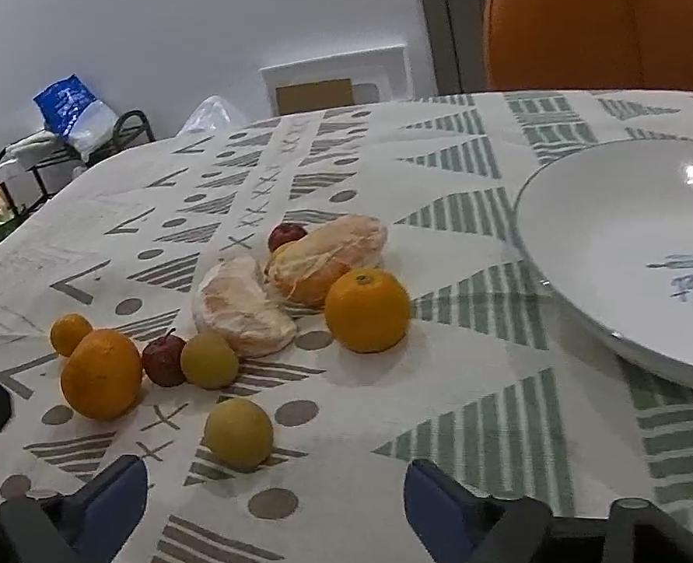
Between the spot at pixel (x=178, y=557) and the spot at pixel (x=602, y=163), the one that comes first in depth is the spot at pixel (x=178, y=557).
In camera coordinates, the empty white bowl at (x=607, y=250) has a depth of 0.283 m.
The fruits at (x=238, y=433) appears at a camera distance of 0.214 m.
